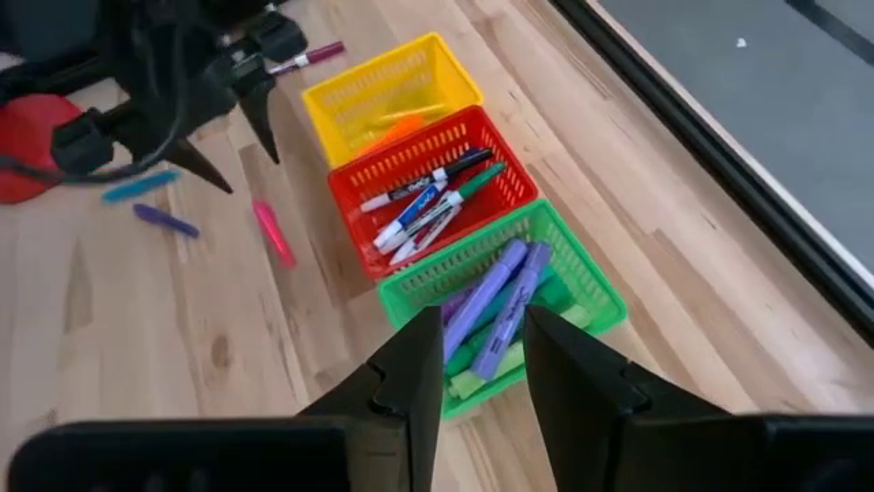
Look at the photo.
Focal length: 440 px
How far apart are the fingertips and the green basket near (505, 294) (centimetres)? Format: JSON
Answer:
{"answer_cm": 25.2}
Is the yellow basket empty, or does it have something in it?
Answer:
It has something in it
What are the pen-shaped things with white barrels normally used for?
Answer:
Writing or drawing
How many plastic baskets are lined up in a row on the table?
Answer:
Three
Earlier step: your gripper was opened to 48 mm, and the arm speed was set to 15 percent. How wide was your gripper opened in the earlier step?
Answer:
48 mm
